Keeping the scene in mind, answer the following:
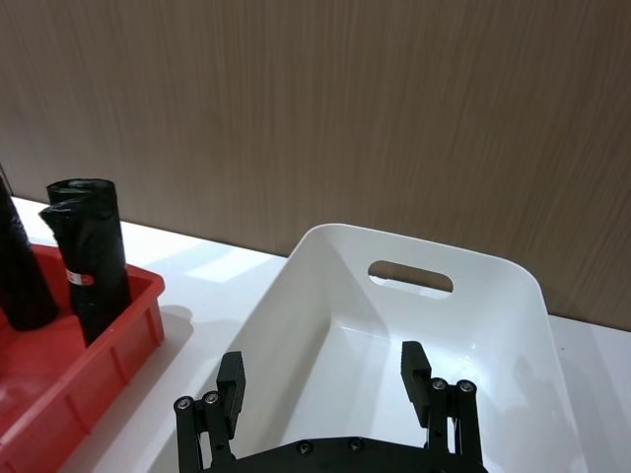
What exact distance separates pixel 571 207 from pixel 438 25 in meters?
0.211

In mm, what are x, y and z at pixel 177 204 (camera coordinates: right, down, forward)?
(-180, -43, 514)

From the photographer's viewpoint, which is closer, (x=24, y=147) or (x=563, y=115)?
(x=563, y=115)

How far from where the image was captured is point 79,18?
0.413 m

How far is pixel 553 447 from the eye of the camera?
0.220 meters

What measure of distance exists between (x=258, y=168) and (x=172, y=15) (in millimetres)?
174

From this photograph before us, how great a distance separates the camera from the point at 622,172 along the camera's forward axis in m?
0.339

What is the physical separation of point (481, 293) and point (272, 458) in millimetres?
281

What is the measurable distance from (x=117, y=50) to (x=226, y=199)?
20.0cm

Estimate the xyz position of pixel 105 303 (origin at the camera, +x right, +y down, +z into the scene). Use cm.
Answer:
(-17.5, 5.6, 32.5)

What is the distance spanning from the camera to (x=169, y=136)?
461mm

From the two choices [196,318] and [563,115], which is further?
[196,318]

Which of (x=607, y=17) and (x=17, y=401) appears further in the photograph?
(x=17, y=401)

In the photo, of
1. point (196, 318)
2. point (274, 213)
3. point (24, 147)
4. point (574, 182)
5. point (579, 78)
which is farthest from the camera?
point (24, 147)

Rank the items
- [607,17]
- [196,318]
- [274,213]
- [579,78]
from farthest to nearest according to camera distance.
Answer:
[274,213] → [196,318] → [579,78] → [607,17]

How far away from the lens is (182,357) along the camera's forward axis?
0.368 m

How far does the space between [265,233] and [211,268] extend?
8.1cm

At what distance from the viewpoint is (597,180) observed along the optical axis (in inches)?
13.70

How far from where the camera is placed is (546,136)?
34.2 cm

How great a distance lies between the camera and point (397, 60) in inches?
13.62

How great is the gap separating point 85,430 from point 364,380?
0.752 ft

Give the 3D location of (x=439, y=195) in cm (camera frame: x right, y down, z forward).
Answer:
(13.0, -4.3, 40.2)

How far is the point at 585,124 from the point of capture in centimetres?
32.8
